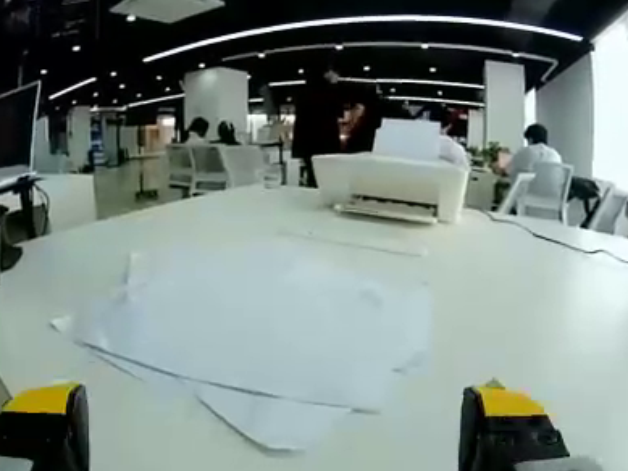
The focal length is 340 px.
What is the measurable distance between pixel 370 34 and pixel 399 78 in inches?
48.77

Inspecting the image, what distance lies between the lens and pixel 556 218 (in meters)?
2.341

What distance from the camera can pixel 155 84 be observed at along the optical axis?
482.9 centimetres

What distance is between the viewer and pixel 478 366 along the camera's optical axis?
0.921 ft

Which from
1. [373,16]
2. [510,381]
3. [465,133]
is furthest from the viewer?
[465,133]

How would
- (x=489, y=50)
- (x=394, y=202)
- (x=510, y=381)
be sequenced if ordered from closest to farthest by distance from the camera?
(x=510, y=381) → (x=394, y=202) → (x=489, y=50)

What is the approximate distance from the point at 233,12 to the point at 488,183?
370.3 cm

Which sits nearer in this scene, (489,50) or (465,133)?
(489,50)

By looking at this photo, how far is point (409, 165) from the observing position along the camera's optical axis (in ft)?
2.752

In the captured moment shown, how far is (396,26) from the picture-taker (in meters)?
4.280

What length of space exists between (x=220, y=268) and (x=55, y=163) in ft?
10.931

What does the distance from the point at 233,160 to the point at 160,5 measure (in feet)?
8.088

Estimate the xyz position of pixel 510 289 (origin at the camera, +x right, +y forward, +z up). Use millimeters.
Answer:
(303, 453, -81)

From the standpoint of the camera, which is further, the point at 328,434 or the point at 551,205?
the point at 551,205

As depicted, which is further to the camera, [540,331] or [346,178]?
[346,178]

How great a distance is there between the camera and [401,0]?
3311 mm

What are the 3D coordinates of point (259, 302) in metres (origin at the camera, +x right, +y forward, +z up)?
(-0.064, 0.393, -0.079)

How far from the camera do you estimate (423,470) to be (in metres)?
0.174

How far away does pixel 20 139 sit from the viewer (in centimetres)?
60.3

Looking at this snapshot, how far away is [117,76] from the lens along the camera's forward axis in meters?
4.459

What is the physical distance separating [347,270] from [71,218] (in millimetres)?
2097

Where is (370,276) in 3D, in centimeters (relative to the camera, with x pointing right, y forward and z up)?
(8.3, 49.0, -6.0)

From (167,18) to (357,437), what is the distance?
4.247 meters
